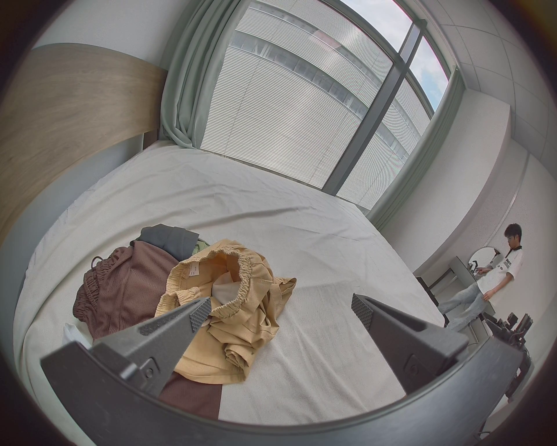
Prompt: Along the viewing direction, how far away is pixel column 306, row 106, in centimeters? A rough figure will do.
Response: 100 centimeters

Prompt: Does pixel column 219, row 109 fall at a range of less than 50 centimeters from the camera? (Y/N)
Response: N

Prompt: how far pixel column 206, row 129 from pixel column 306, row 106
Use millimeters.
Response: 789 millimeters

